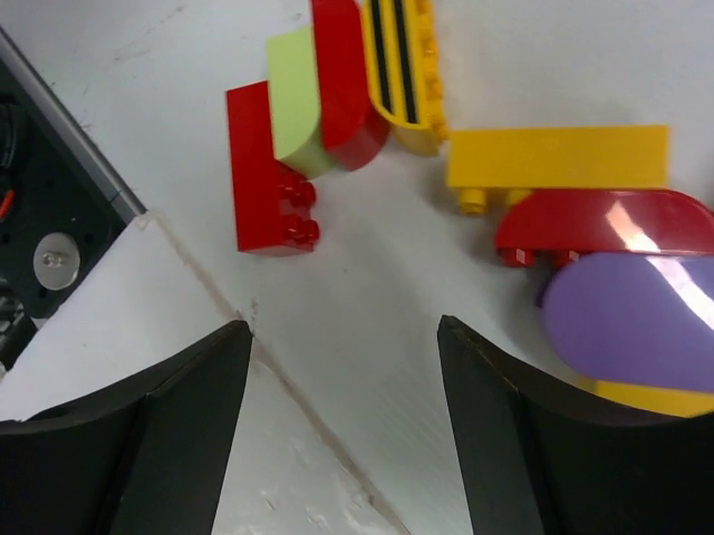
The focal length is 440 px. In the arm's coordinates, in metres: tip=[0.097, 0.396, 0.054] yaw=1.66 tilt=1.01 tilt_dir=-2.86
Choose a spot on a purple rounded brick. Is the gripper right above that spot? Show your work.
Purple rounded brick: at (628, 317)
Where the gripper would land: (370, 325)
Error right in the image ≈ 0.087 m
Error up in the image ≈ 0.002 m
Image right, in the arm's axes = (cos(yaw), sin(yaw)) = (cos(1.66), sin(1.66)) = (-0.089, 0.996)
Image up, in the arm's axes = (-sin(yaw), cos(yaw)) = (-0.996, -0.089)
Move = error right × image right + error up × image up = 0.087 × (-0.089, 0.996) + 0.002 × (-0.996, -0.089) = (-0.010, 0.086) m
Goal = tip + move = (0.097, 0.396) + (-0.010, 0.086) = (0.087, 0.482) m
Length of the move = √((-0.010)² + 0.086²) = 0.087 m
Lined up (within 0.02 m)? 0.087 ≥ 0.02, so no
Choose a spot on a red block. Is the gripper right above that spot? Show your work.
Red block: at (273, 197)
Where the gripper would land: (370, 325)
Error right in the image ≈ -0.028 m
Error up in the image ≈ 0.048 m
Image right, in the arm's axes = (cos(yaw), sin(yaw)) = (cos(1.66), sin(1.66)) = (-0.089, 0.996)
Image up, in the arm's axes = (-sin(yaw), cos(yaw)) = (-0.996, -0.089)
Move = error right × image right + error up × image up = -0.028 × (-0.089, 0.996) + 0.048 × (-0.996, -0.089) = (-0.045, -0.032) m
Goal = tip + move = (0.097, 0.396) + (-0.045, -0.032) = (0.052, 0.364) m
Length of the move = √((-0.045)² + (-0.032)²) = 0.055 m
Lined up (within 0.02 m)? 0.055 ≥ 0.02, so no
